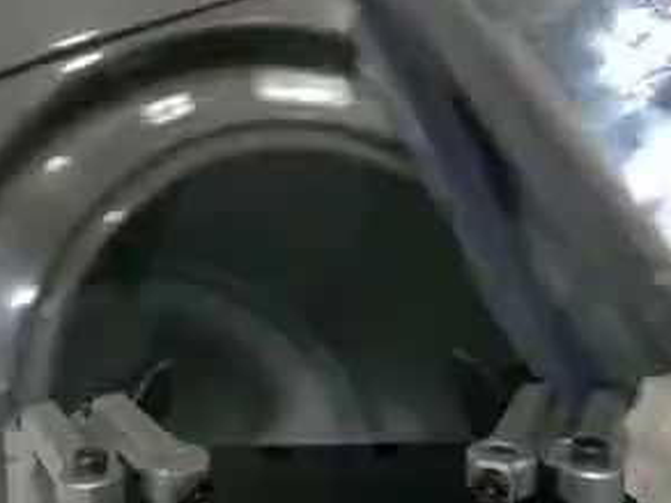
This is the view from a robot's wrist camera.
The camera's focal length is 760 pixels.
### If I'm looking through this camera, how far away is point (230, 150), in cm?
Its depth is about 51.5 centimetres.

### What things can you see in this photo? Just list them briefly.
Shiny curved rim, dark glossy round surface, greyish cloth-like strip, metallic gripper parts

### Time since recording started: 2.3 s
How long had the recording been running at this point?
2.3 s

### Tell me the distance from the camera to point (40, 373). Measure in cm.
Looks like 42.1 centimetres.

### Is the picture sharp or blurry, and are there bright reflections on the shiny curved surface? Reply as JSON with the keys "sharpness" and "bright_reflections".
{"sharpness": "blurry", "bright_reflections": true}

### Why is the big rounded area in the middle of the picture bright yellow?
It isn't yellow; the big rounded area in the middle is very dark, almost black.

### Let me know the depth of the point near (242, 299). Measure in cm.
Maybe 52.0 centimetres.

